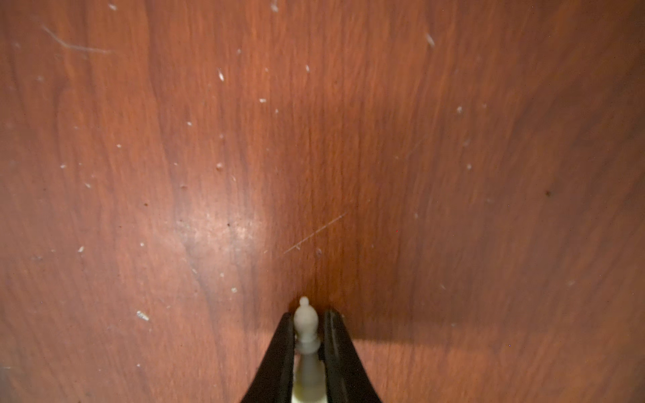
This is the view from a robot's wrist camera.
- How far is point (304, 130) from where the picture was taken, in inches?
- Roughly 2.8 inches.
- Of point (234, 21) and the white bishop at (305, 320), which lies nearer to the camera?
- Point (234, 21).
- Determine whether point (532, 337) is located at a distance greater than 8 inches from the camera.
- No.
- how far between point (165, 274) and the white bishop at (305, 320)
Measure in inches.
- Roughly 2.3 inches.
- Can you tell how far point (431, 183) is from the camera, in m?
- Roughly 0.073 meters.
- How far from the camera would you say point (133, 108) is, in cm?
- Roughly 7.2 centimeters.
